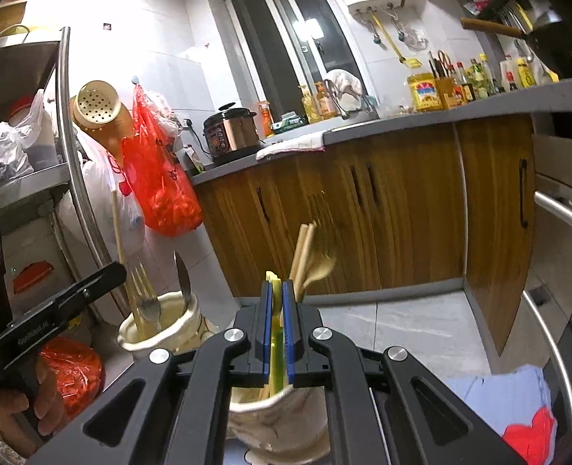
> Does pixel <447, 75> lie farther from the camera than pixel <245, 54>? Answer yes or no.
No
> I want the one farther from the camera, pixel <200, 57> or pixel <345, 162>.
Pixel <200, 57>
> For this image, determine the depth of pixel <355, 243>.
95.9 cm
